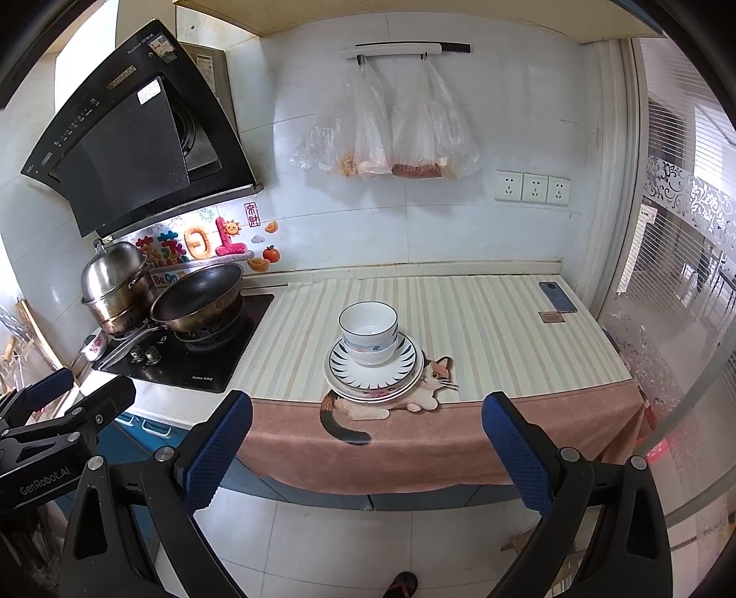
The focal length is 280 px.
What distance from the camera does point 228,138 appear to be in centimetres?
53.8

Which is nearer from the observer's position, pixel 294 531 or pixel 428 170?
pixel 428 170

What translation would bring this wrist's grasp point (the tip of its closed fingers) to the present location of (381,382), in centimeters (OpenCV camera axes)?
(3.1, 10.2, 41.5)

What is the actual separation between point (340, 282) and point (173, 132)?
0.669 m

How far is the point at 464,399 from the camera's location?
0.514 m

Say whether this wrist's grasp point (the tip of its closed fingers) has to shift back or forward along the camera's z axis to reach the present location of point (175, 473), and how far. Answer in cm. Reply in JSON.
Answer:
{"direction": "back", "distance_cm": 6.8}

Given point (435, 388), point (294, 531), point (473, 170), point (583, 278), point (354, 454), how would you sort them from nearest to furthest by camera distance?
1. point (354, 454)
2. point (435, 388)
3. point (473, 170)
4. point (583, 278)
5. point (294, 531)

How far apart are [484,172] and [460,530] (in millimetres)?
1265

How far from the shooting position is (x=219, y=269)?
796 mm

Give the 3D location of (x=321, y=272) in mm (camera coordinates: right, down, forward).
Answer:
(-143, -130, 916)

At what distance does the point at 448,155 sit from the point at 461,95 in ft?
0.627

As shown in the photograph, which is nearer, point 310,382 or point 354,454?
point 354,454

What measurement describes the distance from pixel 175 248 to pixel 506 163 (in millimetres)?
1155

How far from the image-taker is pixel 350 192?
0.751 meters

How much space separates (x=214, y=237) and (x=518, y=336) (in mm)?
979

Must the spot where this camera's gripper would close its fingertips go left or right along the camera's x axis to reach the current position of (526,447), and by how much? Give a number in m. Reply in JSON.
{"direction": "right", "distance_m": 0.052}

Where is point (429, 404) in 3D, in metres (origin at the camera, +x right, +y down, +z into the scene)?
(0.124, 0.178, 0.518)

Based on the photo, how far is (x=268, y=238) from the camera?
0.857 m

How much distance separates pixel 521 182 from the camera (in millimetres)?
668

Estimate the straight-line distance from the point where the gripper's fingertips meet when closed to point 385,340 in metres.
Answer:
0.397

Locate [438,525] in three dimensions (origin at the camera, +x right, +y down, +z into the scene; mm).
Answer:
(294, 853, 876)

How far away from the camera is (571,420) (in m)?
0.419

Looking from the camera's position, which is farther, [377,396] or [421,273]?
[421,273]

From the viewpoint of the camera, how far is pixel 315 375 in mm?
609

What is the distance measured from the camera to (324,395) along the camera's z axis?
563 mm

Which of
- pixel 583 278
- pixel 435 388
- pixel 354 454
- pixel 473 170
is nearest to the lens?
pixel 354 454

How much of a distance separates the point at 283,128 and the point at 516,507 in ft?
5.186
